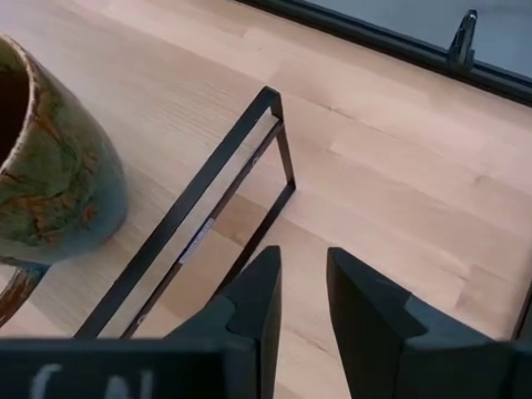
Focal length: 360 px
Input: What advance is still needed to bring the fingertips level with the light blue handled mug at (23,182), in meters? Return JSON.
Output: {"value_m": 0.041}
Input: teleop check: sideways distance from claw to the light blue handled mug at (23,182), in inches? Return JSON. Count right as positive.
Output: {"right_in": -4.4}
